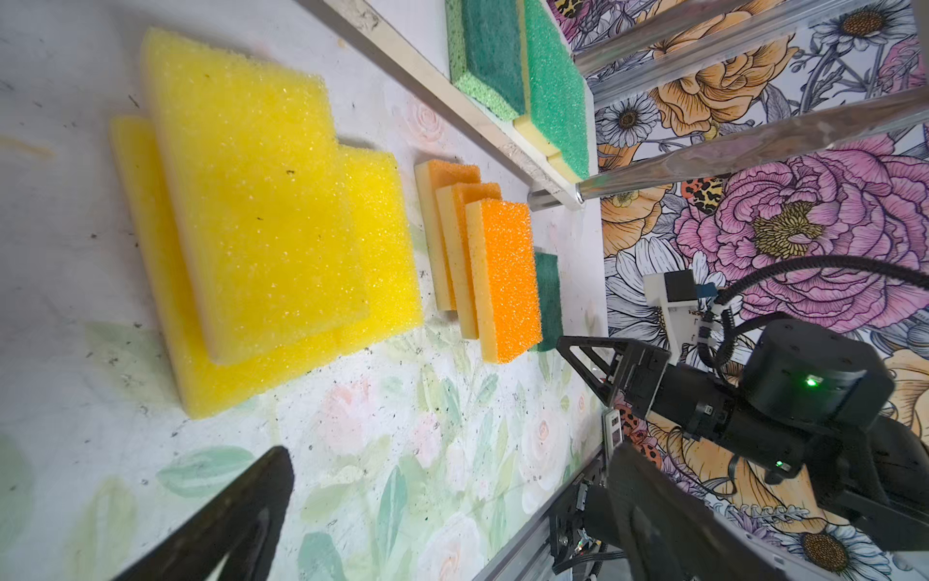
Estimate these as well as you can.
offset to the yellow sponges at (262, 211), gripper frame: left: 7.7cm, up: 5.1cm, forward: 7.2cm
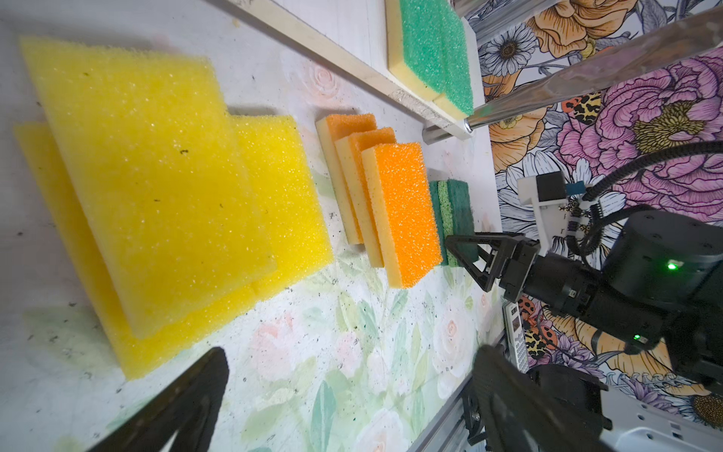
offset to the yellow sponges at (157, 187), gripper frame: left: 8.6cm, up: 4.8cm, forward: 4.7cm
